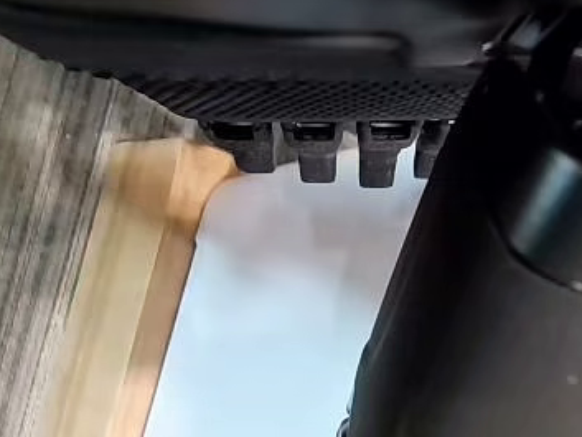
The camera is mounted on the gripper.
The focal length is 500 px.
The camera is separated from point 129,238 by 0.533 m.
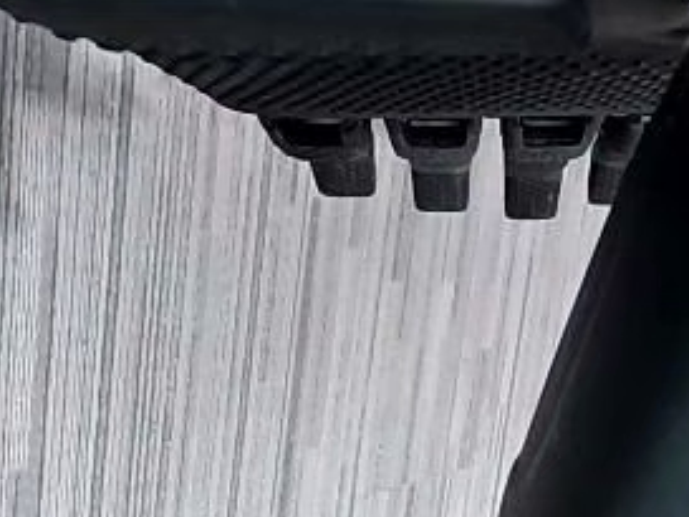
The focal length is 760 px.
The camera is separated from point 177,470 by 0.840 m.
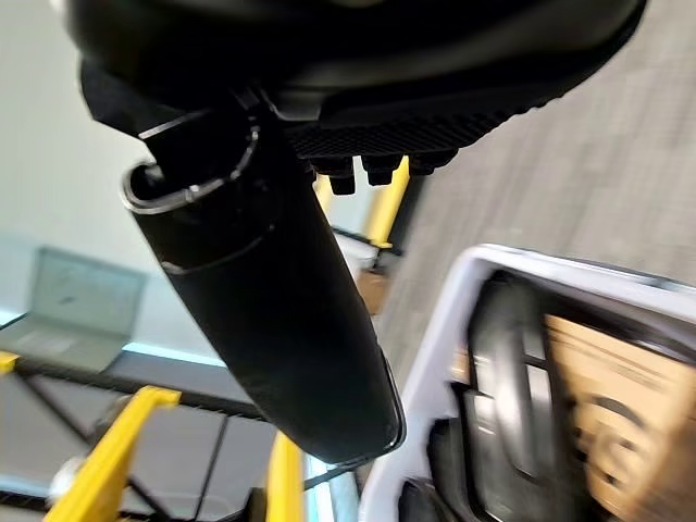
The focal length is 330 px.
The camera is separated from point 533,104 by 0.057 m.
